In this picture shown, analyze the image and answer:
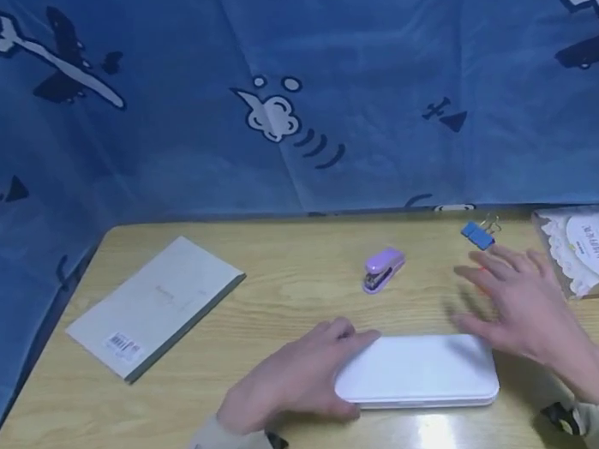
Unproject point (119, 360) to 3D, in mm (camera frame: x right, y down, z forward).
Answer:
(-228, 196, 620)

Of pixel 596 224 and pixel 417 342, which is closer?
pixel 417 342

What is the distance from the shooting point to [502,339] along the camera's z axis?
16.04 inches

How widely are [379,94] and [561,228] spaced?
36.4cm

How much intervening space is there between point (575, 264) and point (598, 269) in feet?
0.104

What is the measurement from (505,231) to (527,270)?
0.214 meters

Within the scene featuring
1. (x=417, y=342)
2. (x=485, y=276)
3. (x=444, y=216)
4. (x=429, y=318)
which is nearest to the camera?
(x=485, y=276)

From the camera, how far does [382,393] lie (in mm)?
482

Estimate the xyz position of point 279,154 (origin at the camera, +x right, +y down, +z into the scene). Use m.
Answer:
(-0.025, -0.108, 0.610)

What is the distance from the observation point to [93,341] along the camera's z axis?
0.648 metres

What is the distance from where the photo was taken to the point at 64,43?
524 mm

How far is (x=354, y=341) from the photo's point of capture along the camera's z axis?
50.6 cm

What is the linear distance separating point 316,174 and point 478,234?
0.880 feet

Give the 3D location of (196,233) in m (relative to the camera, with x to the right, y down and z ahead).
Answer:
(-0.165, 0.016, 0.757)

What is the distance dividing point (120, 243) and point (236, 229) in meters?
0.186

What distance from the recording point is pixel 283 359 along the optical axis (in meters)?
0.465

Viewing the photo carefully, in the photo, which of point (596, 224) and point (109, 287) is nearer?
point (596, 224)

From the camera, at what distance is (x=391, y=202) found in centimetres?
65.3

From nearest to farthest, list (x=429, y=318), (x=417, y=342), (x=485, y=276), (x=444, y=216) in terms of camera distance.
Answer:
(x=485, y=276) → (x=417, y=342) → (x=429, y=318) → (x=444, y=216)

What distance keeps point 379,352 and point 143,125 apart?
43.9 centimetres

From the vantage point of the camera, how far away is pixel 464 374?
475 mm

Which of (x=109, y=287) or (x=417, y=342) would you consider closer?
(x=417, y=342)

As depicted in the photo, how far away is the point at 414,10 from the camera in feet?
1.375
